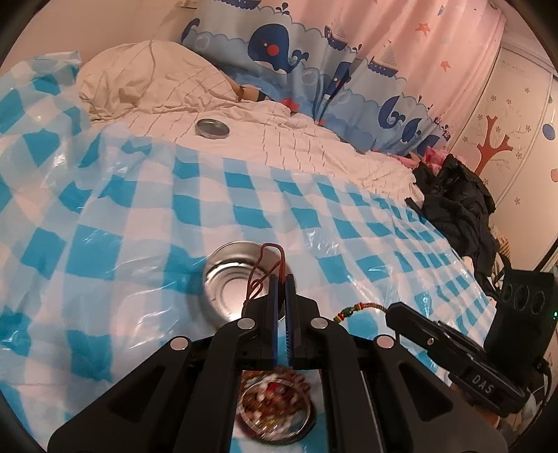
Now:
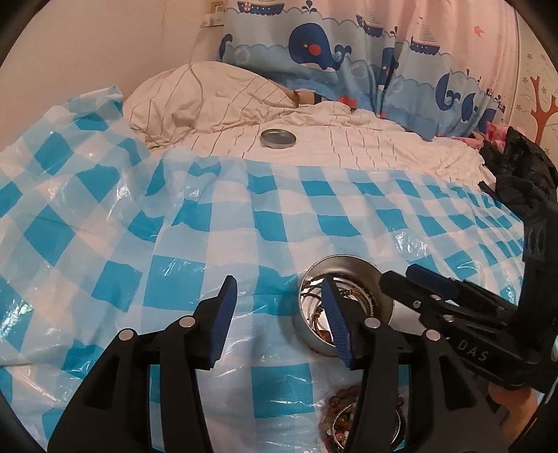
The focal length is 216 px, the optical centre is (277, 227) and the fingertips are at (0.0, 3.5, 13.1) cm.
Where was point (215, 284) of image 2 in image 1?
[129, 257]
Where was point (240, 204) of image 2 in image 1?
[163, 186]
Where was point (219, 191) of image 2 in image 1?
[145, 171]
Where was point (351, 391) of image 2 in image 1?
[256, 372]
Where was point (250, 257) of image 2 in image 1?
[164, 235]
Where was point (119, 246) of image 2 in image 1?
[49, 214]
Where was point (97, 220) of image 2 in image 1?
[34, 185]
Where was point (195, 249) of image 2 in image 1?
[115, 223]
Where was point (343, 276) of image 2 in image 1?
[250, 263]
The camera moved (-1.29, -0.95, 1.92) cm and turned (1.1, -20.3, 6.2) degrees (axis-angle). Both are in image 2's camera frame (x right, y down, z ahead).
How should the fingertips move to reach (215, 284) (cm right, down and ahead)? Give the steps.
In image 1: (129, 257)
Lens distortion: too large to triangulate
Depth ≈ 19.7 cm
Right of the camera ≈ -5.9 cm
Down from the camera ≈ 5.5 cm
From the fingertips = (right, down, depth) - fingertips = (-5.9, 5.5, 19.7) - (0.0, 3.5, 13.1) = (-5.9, 2.0, 6.6) cm
Would closing now pinch that exact spot? no
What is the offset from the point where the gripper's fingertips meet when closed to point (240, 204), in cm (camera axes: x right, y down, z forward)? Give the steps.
In image 1: (163, 186)
Lens distortion: too large to triangulate
Depth ≈ 29.7 cm
Right of the camera = (x - centre x) × depth / focal length = (240 - 277) × 29.7 / 216 = -5.1 cm
Down from the camera = (y - centre y) × depth / focal length = (204 - 227) × 29.7 / 216 = -3.2 cm
From the fingertips = (right, down, depth) - fingertips = (-5.1, -3.2, 29.7) - (0.0, 3.5, 13.1) = (-5.1, -6.7, 16.6) cm
Would closing now pinch that exact spot? no
